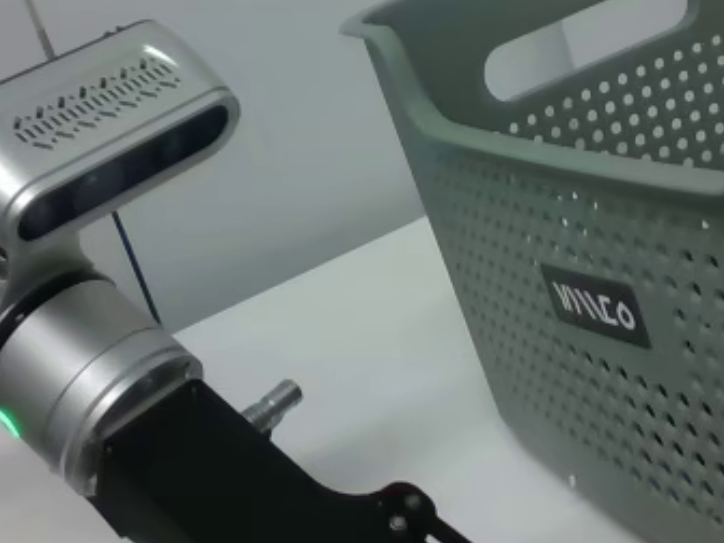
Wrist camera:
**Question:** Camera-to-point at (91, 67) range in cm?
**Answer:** The depth is 42 cm.

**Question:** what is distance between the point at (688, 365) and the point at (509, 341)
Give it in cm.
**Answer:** Straight line: 13 cm.

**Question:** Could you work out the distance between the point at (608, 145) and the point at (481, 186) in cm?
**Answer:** Roughly 17 cm in a straight line.

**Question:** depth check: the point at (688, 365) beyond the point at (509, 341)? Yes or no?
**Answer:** no

